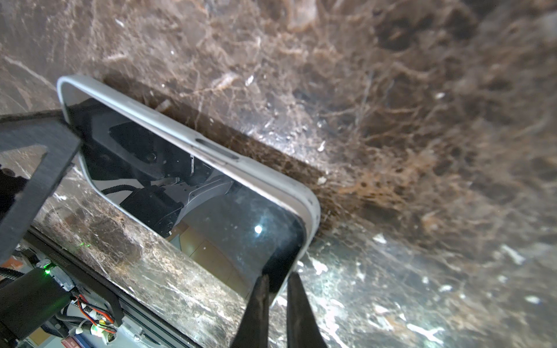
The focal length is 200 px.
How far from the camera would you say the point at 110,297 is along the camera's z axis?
9.61 inches

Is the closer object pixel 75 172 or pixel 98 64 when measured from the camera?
pixel 98 64

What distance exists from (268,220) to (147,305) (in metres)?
0.242

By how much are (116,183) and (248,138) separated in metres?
0.090

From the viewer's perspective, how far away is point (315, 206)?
82 mm

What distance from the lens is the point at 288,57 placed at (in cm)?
6.7

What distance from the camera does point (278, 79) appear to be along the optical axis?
0.071 m

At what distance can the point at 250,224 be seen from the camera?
86mm

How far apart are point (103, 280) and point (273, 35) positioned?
1.091 feet

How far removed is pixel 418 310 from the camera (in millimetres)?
88

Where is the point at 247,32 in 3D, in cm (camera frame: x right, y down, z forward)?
(-1.1, -4.7, 6.9)

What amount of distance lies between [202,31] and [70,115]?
9.2 cm

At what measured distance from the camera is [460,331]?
0.277 feet

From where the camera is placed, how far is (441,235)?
2.82 inches

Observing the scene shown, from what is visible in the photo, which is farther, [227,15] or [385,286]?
[385,286]

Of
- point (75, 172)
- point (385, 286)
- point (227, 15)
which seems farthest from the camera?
point (75, 172)

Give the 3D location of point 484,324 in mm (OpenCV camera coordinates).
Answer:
(84, 58, 79)
